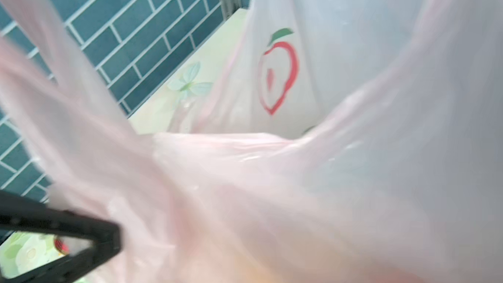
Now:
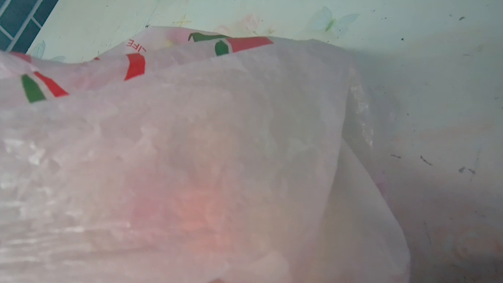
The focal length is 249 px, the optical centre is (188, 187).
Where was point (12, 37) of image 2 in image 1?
[170, 48]
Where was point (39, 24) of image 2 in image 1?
[194, 44]
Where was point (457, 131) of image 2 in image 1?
out of view
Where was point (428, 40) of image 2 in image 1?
out of view
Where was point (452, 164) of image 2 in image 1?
out of view
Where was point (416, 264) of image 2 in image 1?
out of view
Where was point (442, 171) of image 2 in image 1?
out of view
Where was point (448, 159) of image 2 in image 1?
out of view
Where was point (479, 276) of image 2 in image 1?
out of view
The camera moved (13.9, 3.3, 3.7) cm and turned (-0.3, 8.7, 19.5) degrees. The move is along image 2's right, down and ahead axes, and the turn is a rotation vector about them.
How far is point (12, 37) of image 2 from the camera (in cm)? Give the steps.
Match in image 1: (170, 48)
Lens distortion: small, but non-square pixels can throw off triangulation
Depth ≈ 50.5 cm
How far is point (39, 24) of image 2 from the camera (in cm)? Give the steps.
Match in image 1: (194, 44)
Lens distortion: small, but non-square pixels can throw off triangulation
Depth ≈ 53.8 cm
